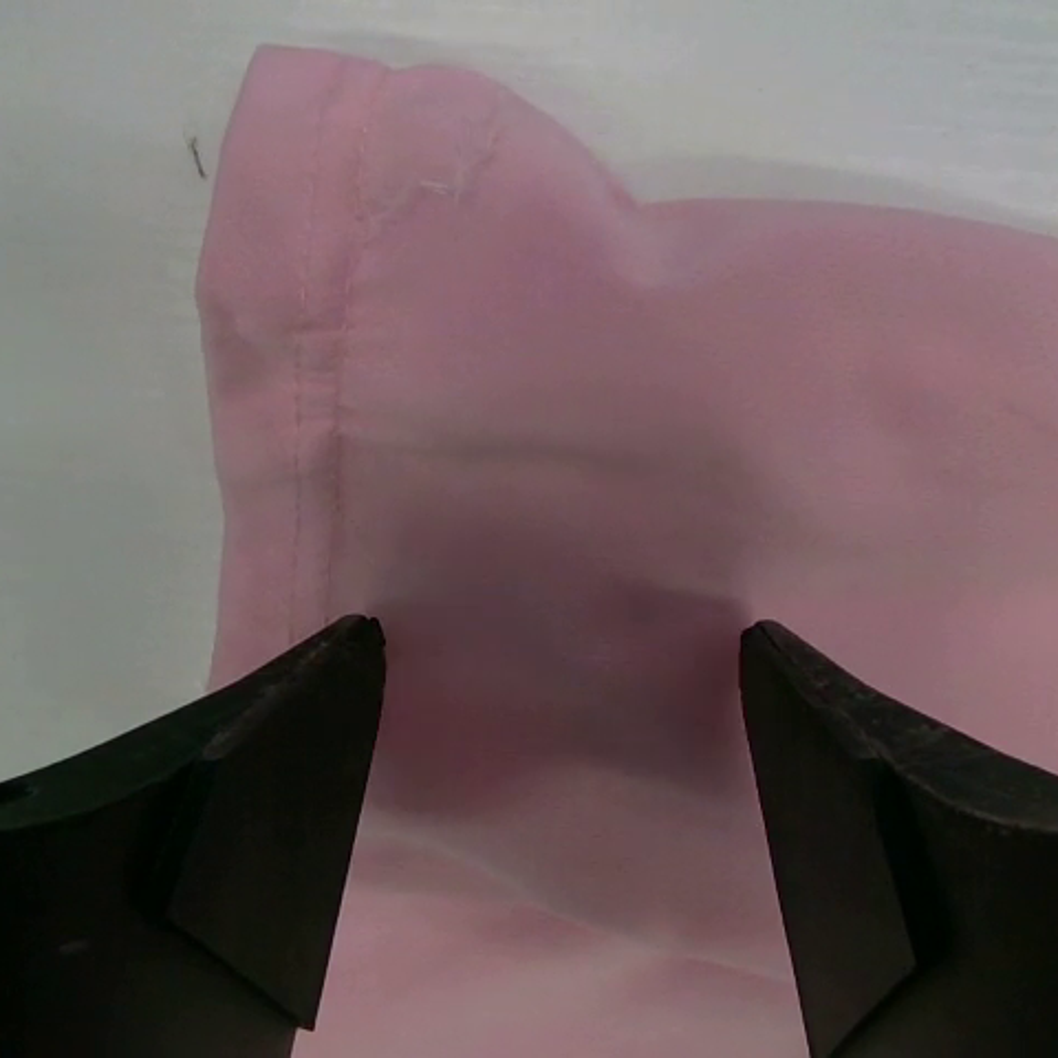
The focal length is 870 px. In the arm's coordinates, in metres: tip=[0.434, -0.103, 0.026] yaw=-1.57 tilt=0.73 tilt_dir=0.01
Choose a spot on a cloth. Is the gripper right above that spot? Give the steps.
Cloth: pixel (552, 424)
Going straight down, the gripper lands at: (562, 629)
Error right in the picture ≈ -0.002 m
Error up in the picture ≈ 0.037 m
Picture right, in the arm's axes = (cos(yaw), sin(yaw)) = (cos(-1.57), sin(-1.57)) = (0.001, -1.000)
Picture up, in the arm's axes = (-sin(yaw), cos(yaw)) = (1.000, 0.001)
Move = error right × picture right + error up × picture up = -0.002 × (0.001, -1.000) + 0.037 × (1.000, 0.001) = (0.037, 0.002) m
Goal = tip + move = (0.434, -0.103) + (0.037, 0.002) = (0.471, -0.101) m
Length of the move = √(0.037² + 0.002²) = 0.037 m
Lined up (within 0.02 m)? 0.037 ≥ 0.02, so no
